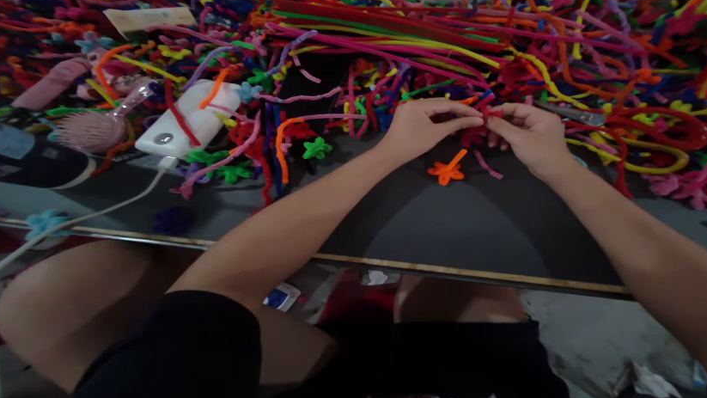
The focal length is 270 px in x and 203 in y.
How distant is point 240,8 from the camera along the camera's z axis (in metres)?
0.426

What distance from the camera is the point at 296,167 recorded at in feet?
1.157

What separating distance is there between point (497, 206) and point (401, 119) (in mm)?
169

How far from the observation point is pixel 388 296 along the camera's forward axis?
52.0 cm

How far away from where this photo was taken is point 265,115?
1.128 ft

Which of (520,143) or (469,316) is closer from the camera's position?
(520,143)

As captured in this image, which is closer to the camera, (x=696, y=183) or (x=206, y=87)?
(x=696, y=183)

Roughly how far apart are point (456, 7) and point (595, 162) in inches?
14.40

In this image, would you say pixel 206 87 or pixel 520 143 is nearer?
pixel 520 143

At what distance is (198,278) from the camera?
0.827 feet

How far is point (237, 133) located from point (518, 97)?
0.378m

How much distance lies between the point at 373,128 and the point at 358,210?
0.474ft

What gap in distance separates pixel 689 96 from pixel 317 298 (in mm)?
1053

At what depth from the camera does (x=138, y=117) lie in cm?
40.4

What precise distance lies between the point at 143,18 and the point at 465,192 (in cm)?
55.7

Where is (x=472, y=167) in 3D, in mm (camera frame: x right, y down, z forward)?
(146, -50, 311)

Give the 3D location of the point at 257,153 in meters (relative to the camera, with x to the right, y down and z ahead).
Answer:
(-0.109, -0.072, 0.329)

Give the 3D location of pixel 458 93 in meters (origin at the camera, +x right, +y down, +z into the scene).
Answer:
(0.141, -0.189, 0.327)

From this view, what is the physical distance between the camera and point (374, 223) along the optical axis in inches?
12.24

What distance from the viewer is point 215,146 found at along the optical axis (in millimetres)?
376

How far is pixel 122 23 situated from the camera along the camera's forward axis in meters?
0.391
